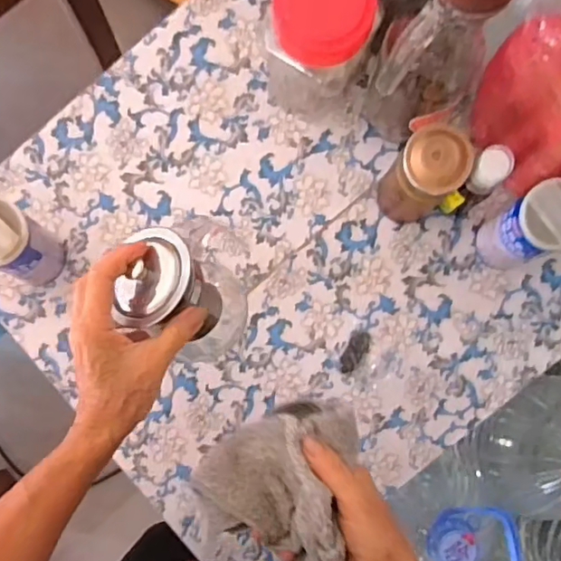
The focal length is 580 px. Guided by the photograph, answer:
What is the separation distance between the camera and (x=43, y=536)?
13.48 inches

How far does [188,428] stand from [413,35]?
0.437 metres

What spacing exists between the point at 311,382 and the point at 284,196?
0.216 m

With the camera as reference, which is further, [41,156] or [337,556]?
[41,156]

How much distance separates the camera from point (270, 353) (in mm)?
680

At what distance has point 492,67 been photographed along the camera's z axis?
658mm

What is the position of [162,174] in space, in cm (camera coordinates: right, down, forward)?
(-13.9, -11.3, 70.8)

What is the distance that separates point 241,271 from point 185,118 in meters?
0.184

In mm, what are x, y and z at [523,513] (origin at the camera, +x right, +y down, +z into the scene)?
(373, 360, 855)

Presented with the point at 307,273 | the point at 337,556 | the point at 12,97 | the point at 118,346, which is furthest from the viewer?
the point at 12,97

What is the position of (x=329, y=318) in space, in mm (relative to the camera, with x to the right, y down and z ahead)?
(56, 50, 686)

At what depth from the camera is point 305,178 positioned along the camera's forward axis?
71.3 cm

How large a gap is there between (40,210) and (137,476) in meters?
0.330

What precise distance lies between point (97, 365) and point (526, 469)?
0.737 m

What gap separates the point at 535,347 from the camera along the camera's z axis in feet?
2.273

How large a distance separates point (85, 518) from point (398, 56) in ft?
3.980

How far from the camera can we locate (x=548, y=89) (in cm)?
59.6

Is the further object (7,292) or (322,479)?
(7,292)

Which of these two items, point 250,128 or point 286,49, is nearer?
point 286,49

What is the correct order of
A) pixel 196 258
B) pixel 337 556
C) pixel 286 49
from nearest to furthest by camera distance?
pixel 337 556 → pixel 196 258 → pixel 286 49

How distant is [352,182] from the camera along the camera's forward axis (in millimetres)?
714

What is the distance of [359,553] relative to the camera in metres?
0.359

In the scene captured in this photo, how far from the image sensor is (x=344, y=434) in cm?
39.8
